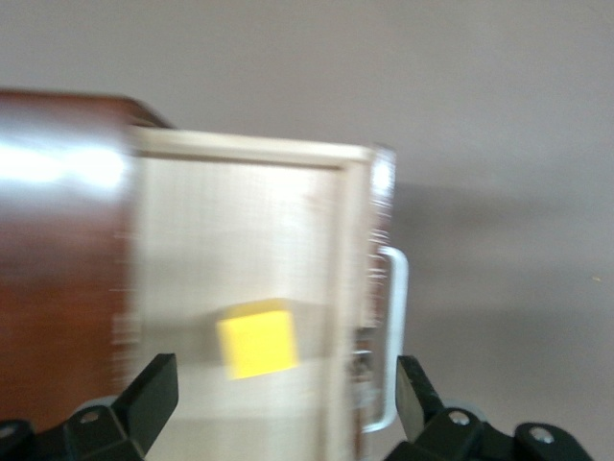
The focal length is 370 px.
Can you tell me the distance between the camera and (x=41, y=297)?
0.232m

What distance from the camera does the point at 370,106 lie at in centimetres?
45.3

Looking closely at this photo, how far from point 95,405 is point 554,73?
576 mm

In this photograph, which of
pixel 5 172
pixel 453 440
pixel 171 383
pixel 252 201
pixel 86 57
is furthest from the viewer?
pixel 86 57

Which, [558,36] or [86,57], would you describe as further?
[558,36]

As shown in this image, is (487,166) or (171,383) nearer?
(171,383)

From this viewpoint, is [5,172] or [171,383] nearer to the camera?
[171,383]

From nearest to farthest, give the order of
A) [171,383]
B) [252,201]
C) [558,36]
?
[171,383]
[252,201]
[558,36]

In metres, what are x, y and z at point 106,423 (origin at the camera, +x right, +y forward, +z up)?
(-0.056, 0.101, -0.052)

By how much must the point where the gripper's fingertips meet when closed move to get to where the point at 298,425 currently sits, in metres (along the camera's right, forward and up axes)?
(0.000, 0.175, -0.113)

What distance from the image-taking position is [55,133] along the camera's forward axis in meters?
0.228

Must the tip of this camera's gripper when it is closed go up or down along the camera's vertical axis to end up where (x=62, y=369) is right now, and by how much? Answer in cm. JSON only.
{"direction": "down", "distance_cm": 2.4}

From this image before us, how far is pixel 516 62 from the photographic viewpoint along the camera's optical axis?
0.462 metres

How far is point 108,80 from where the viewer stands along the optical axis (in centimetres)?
43.0

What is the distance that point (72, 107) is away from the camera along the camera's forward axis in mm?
228

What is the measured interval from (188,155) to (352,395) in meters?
0.232

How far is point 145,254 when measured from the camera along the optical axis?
28.8 cm

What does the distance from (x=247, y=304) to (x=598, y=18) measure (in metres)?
0.551

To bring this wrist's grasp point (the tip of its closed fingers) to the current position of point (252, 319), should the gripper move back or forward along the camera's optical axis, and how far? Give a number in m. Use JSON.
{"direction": "forward", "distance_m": 0.131}

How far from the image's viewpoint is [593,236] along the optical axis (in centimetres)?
48.0

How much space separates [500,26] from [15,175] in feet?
1.729

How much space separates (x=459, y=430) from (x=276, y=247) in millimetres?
239

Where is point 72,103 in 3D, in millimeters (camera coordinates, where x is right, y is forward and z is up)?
(-147, 228, 81)

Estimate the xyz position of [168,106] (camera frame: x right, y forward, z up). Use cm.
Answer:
(-16.7, 43.6, 15.1)

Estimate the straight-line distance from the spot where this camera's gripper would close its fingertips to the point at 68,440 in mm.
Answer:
87

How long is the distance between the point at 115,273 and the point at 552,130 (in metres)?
0.517

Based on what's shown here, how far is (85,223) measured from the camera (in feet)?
0.762
